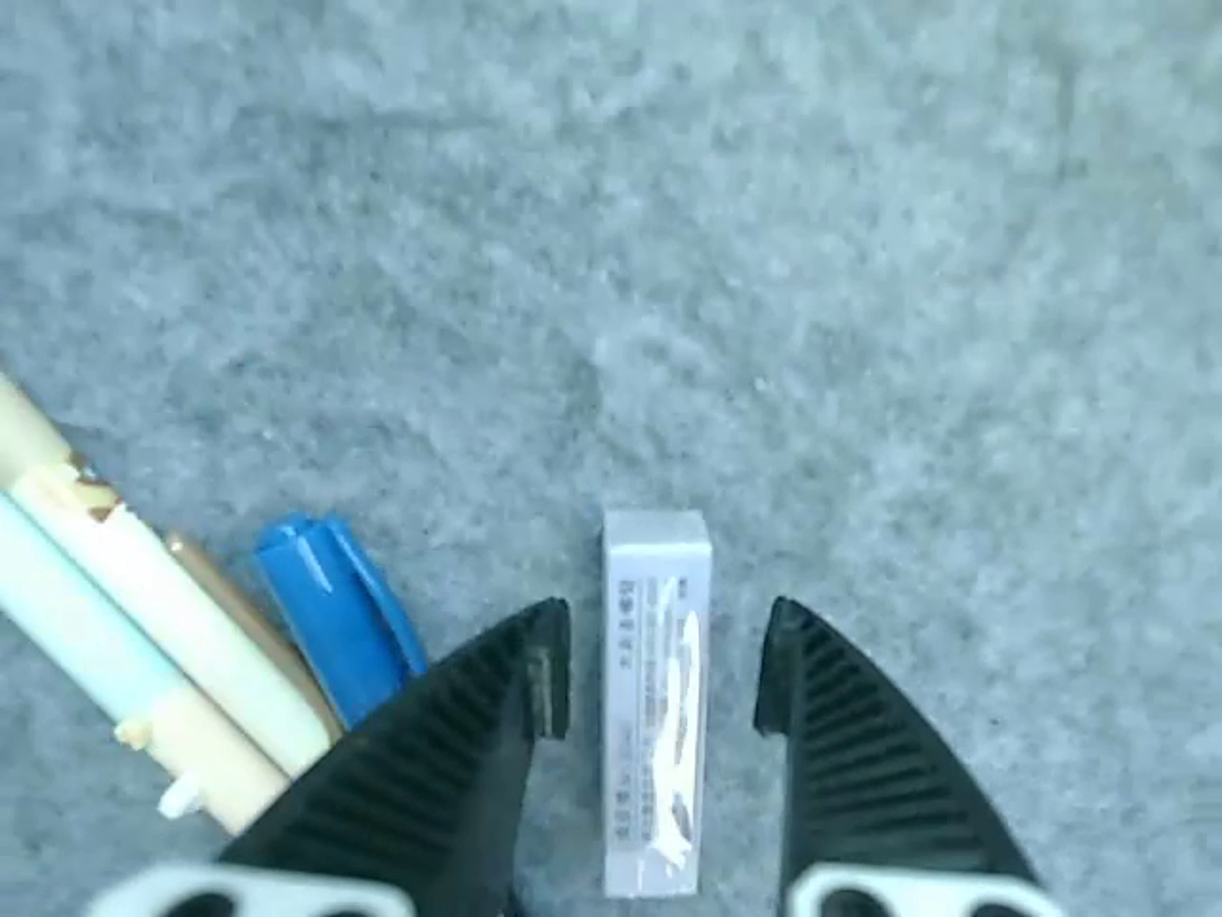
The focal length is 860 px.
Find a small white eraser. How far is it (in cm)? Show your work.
Pixel: (655, 736)
Edges: (601, 702), (704, 704)
Span in pixels = √((704 - 601)² + (704 - 702)²) = 103 px
Actual span ≈ 1.6 cm
Depth = focal length × actual span / span in pixels = 860 × 1.6 / 103 = 13.4 cm
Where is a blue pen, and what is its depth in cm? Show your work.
Pixel: (344, 621)
Edges: (292, 636), (386, 581)
Span in pixels = √((386 - 292)² + (636 - 581)²) = 109 px
Actual span ≈ 1.7 cm
Depth = focal length × actual span / span in pixels = 860 × 1.7 / 109 = 13.4 cm
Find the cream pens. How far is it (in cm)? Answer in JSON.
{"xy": [134, 610], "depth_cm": 13.4}
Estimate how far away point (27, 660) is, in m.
0.144
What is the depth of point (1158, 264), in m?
0.128
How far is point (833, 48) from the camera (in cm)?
12.0
